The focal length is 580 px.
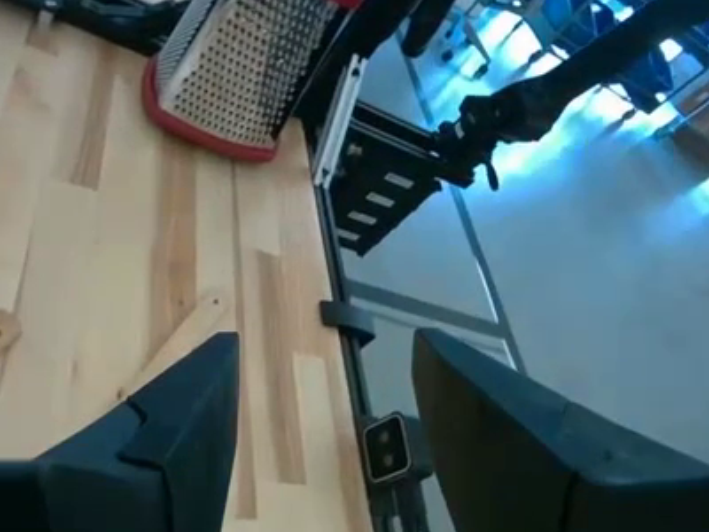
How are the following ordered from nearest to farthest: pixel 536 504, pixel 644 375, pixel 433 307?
pixel 536 504
pixel 433 307
pixel 644 375

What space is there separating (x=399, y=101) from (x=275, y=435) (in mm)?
2721

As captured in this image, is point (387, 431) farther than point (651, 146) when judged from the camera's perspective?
No

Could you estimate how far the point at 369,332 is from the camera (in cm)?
54.7

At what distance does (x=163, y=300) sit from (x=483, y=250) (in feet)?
7.46

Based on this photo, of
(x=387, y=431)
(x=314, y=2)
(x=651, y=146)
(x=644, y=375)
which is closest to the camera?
(x=387, y=431)

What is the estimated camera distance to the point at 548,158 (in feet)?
12.31

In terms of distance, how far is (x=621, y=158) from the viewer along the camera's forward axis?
4.58m

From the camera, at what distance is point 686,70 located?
4961mm

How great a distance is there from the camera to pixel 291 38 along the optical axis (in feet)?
1.71

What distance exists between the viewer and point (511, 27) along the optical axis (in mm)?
3946

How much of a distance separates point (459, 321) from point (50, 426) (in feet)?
6.38

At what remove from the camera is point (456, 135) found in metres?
0.82

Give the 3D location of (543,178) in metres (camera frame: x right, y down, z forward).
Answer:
(1.087, -0.514, 3.508)

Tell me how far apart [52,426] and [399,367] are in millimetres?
1570

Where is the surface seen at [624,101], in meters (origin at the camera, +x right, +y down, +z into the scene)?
(2.410, -1.482, 5.476)

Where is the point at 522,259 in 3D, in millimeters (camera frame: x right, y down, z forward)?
(755, -30, 2749)

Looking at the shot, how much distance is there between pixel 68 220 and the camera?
16.60 inches

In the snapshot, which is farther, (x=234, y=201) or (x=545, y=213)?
(x=545, y=213)

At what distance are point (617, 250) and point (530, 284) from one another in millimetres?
1104

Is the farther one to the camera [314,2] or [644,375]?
[644,375]

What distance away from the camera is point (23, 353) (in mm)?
347

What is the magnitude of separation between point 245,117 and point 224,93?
0.110 feet
